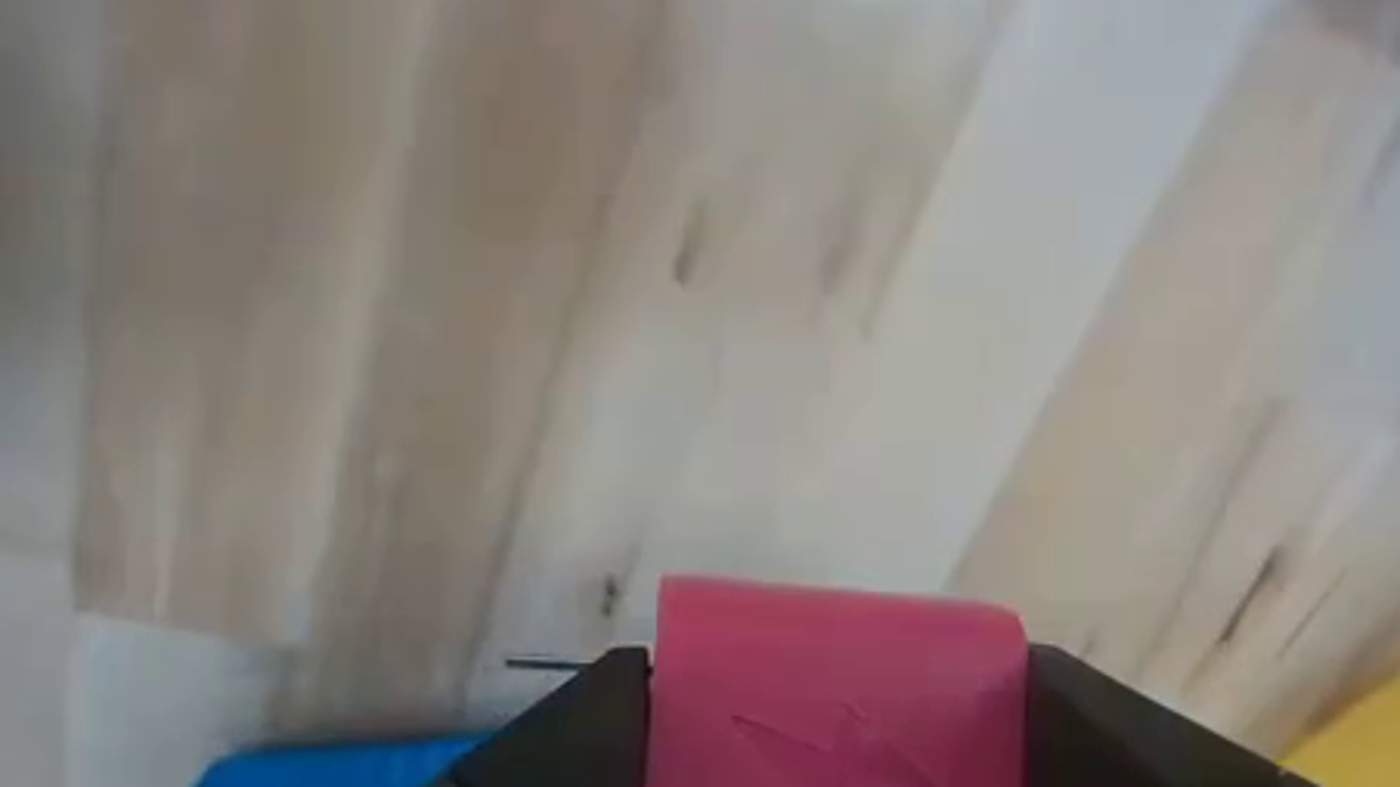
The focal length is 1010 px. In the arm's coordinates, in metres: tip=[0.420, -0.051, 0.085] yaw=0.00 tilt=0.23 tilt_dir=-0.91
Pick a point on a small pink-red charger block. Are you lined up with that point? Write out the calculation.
Small pink-red charger block: pixel (837, 695)
Going straight down, the gripper lands at: (832, 682)
Error right in the image: about -0.001 m
Error up in the image: about 0.004 m
Image right, in the arm's axes = (cos(yaw), sin(yaw)) = (cos(0.00), sin(0.00)) = (1.000, 0.000)
Image up, in the arm's axes = (-sin(yaw), cos(yaw)) = (0.000, 1.000)
Move = error right * image right + error up * image up = -0.001 * (1.000, 0.000) + 0.004 * (0.000, 1.000) = (-0.001, 0.004) m
Goal = tip + move = (0.420, -0.051) + (-0.001, 0.004) = (0.419, -0.047) m
Distance to move = sqrt((-0.001)^2 + 0.004^2) = 0.004 m
Lined up (within 0.02 m)? 0.004 < 0.02, so yes
